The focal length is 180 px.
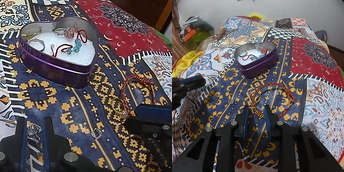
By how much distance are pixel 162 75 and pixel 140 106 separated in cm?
8.8

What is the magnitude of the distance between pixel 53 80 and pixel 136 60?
13.0 cm

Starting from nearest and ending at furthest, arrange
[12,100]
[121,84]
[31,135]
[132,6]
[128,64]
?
[31,135] < [12,100] < [121,84] < [128,64] < [132,6]

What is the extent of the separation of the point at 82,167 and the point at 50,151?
0.02m

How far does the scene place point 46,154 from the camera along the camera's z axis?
8.7cm

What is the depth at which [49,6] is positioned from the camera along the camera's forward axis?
0.30m

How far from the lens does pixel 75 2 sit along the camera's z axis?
0.32 m

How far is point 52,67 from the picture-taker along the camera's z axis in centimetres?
18.4

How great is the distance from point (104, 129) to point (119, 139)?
0.02 meters

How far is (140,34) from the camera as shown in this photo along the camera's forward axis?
30.5cm

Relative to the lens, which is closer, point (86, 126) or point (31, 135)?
point (31, 135)

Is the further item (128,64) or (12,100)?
(128,64)

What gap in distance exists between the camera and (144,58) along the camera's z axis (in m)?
0.26

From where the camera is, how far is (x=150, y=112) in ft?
0.59

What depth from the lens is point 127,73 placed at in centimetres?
23.5

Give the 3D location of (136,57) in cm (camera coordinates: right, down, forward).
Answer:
(7.7, -4.1, 25.7)

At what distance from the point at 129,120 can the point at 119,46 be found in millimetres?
132

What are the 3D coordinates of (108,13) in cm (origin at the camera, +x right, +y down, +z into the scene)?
(4.9, -13.6, 32.1)

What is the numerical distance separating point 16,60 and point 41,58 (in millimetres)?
44

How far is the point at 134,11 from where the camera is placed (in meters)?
1.93

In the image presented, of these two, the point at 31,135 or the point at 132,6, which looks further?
the point at 132,6

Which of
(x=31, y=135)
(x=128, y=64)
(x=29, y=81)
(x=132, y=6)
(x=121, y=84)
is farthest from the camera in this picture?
(x=132, y=6)

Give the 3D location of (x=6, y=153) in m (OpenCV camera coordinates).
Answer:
(-0.037, 0.034, 0.077)
